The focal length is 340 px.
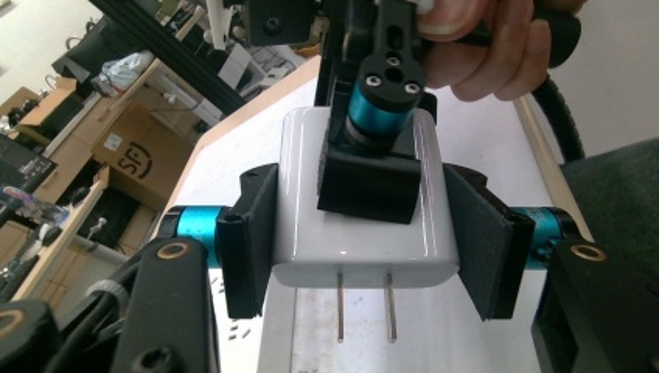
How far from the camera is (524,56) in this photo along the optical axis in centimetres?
15.7

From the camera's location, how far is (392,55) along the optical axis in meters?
0.104

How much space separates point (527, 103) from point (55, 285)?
2.729 metres

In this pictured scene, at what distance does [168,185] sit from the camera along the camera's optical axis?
2.943 meters

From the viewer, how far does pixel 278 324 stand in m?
0.231

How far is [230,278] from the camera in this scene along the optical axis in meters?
0.078

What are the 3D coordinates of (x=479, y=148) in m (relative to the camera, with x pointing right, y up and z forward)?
(0.105, 0.026, 0.232)

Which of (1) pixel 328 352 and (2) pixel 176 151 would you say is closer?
(1) pixel 328 352

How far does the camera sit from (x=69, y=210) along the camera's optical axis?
1541 millimetres

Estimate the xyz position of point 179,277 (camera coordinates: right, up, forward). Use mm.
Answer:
(-27, -17, 61)

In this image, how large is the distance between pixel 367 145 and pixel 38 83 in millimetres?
3766

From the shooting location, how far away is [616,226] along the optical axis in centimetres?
24.2

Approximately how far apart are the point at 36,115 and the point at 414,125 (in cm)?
335.4

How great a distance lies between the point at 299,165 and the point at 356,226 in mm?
26

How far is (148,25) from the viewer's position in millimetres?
1287

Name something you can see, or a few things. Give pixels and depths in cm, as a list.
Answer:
- white charger (362, 249): 8.7 cm

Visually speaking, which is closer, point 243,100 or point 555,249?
point 555,249
